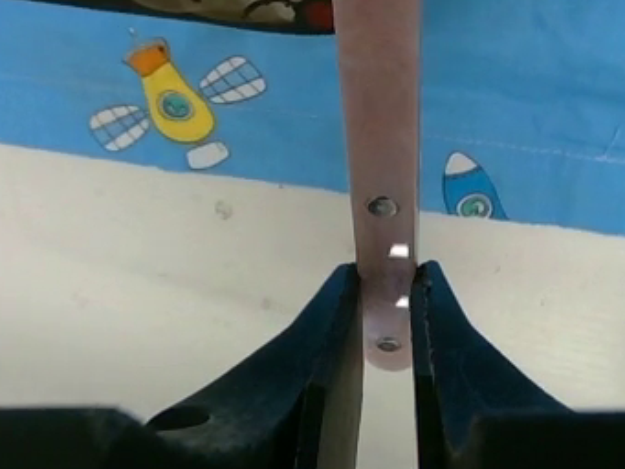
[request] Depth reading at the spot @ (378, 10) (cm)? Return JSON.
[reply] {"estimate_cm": 9.4}
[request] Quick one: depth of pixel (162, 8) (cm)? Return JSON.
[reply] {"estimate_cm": 18.5}
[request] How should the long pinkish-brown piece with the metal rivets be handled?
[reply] Hold it firmly by its flat sides and move it slowly, since its far end is out of view and could bump something or be sharp.
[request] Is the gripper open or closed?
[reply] Closed on a long strip
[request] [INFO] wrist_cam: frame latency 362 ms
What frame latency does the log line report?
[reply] 362 ms
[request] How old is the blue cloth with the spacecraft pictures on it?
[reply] I can't tell its age from the photo.
